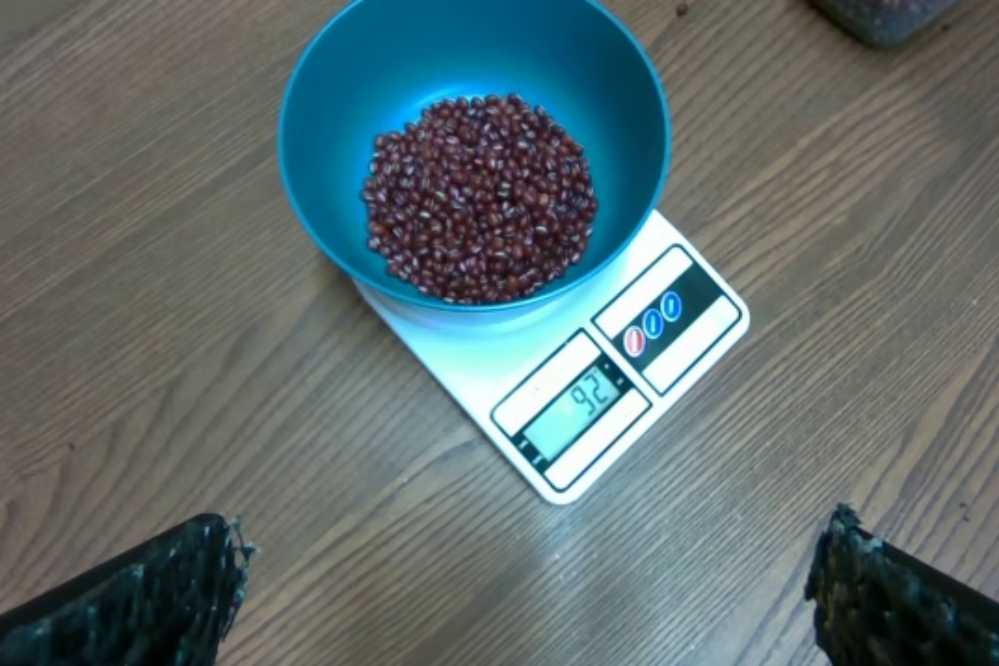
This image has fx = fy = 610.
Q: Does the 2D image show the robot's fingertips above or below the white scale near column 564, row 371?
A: In the 2D image, the robot's fingertips are below the white scale near column 564, row 371.
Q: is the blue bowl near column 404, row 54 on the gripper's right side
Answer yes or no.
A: no
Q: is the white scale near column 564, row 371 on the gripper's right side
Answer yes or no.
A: yes
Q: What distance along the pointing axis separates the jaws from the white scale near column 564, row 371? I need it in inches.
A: Estimated 7.9 in.
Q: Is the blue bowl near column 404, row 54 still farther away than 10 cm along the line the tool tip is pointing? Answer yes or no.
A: yes
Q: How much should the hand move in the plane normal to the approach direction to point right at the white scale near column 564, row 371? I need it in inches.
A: Move 0.6 in right and 3.2 in down.
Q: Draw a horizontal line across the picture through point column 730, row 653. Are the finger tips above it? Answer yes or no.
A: Yes.
